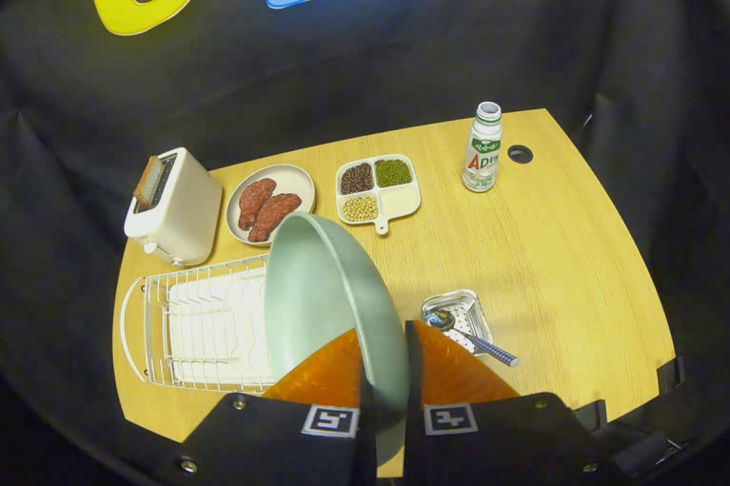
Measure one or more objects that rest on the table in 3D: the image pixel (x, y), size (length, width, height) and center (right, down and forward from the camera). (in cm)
white bottle: [479, 173], [5.5, 5.1, 19.4], [19.4, -14.7, 46.8] cm

